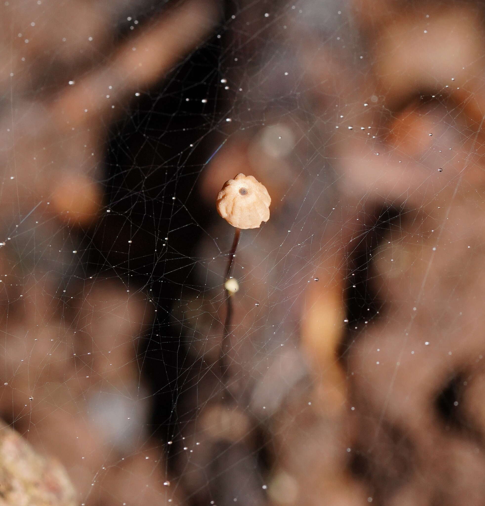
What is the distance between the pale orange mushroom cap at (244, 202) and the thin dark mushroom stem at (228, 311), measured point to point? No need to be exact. 1 centimetre
